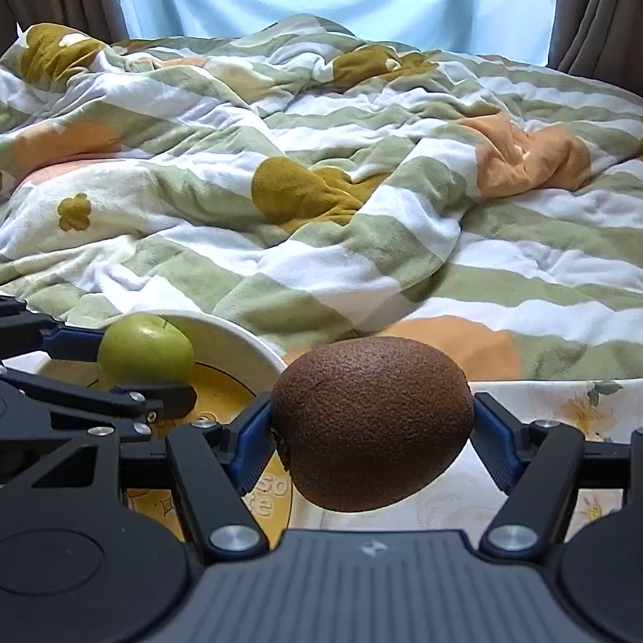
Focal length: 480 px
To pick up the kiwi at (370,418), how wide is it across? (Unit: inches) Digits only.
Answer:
2.1
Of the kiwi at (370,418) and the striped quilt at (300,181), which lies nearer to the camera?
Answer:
kiwi
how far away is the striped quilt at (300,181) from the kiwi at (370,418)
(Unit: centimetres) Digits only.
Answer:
53.9
